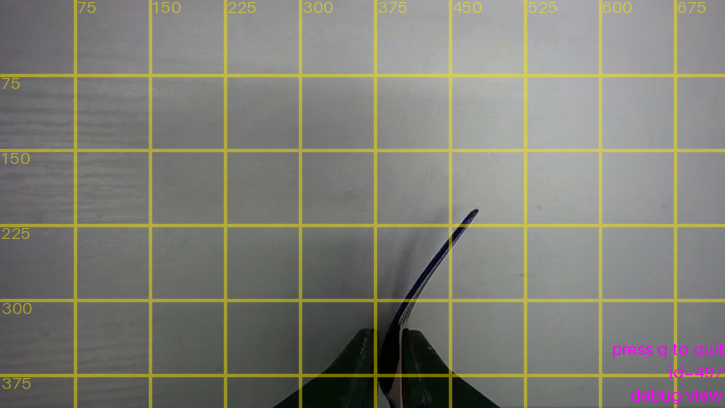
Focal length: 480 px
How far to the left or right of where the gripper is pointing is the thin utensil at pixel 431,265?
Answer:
Right by 0.5 inches.
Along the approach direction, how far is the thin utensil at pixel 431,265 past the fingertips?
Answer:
Roughly 0.8 inches.
